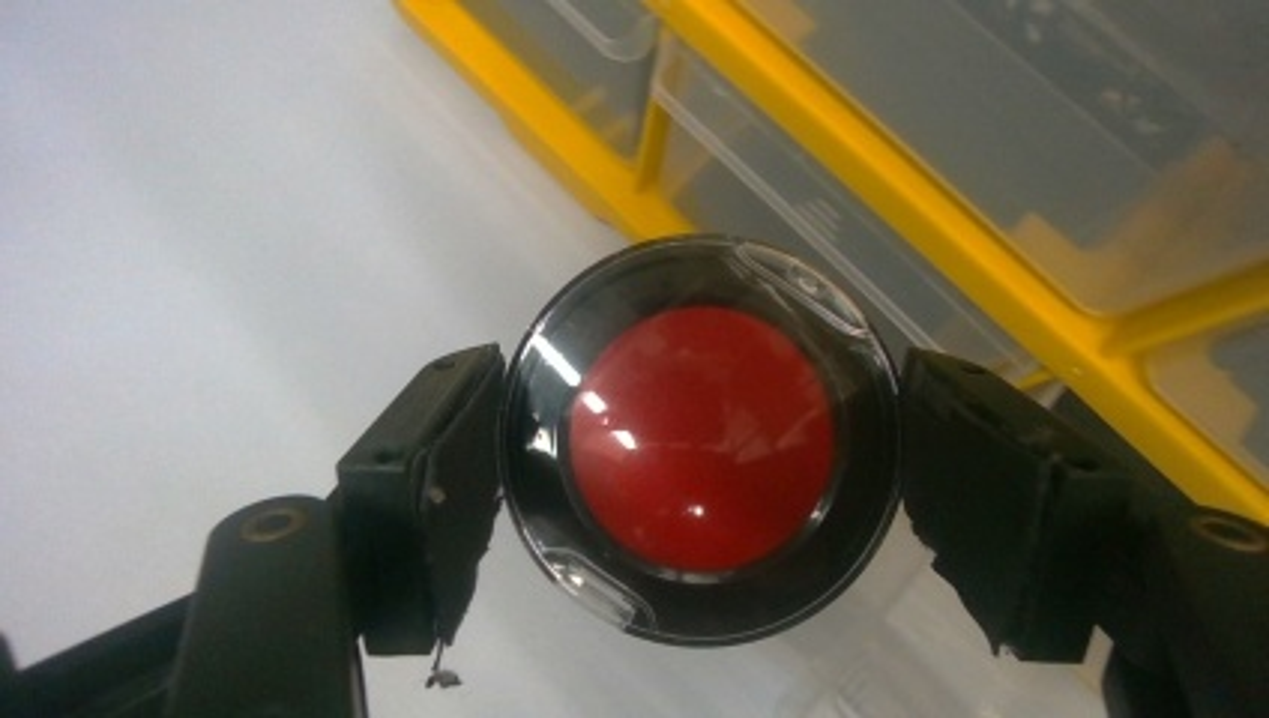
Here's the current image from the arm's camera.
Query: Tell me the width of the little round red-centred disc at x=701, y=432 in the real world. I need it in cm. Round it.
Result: 3 cm
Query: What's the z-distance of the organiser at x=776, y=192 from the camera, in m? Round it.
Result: 0.16 m
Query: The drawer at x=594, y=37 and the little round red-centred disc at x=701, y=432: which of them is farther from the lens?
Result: The drawer
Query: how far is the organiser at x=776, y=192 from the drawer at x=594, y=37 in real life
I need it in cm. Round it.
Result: 6 cm
